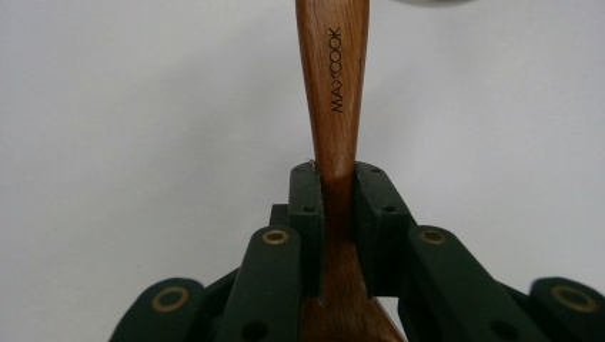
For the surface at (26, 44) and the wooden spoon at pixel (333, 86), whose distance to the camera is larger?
The surface at (26, 44), it's more distant.
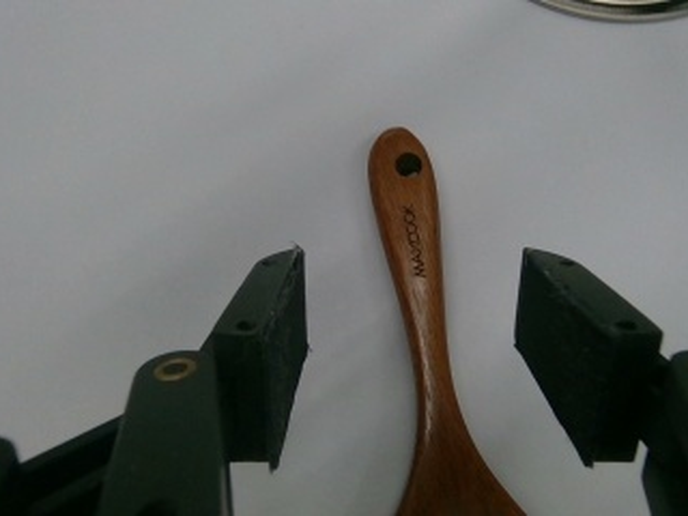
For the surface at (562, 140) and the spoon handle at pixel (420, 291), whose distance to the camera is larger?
The surface at (562, 140), it's more distant.
